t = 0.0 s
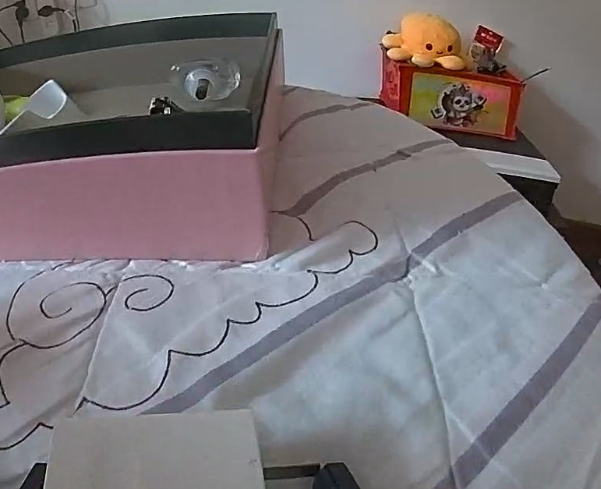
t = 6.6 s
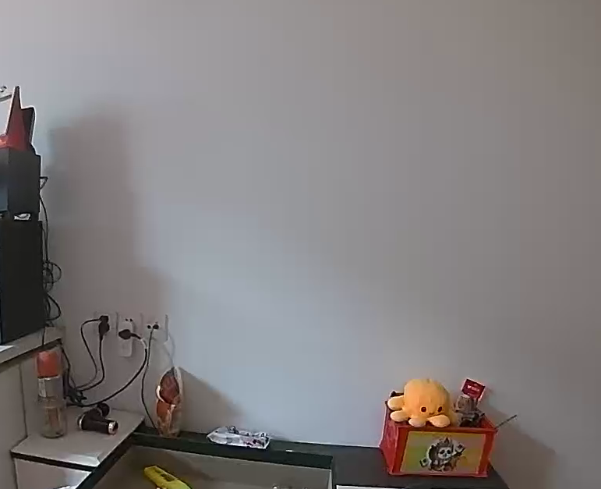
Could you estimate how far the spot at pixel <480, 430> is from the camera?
~127.2 cm.

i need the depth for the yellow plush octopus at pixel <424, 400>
~128.7 cm.

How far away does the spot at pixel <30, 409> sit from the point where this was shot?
~118.4 cm.

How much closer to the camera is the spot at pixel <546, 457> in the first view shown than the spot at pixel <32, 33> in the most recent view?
138.2 cm.

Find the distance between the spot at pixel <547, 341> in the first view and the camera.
~15.1 cm.

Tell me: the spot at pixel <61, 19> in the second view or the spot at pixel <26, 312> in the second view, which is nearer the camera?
The spot at pixel <26, 312> in the second view.

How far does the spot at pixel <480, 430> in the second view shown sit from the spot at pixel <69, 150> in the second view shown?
~157.0 cm.

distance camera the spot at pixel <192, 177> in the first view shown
~16.1 cm.

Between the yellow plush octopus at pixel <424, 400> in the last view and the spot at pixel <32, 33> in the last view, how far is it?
~182.7 cm.

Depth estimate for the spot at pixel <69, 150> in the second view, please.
~147.9 cm.

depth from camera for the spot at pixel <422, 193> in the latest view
~150.1 cm.

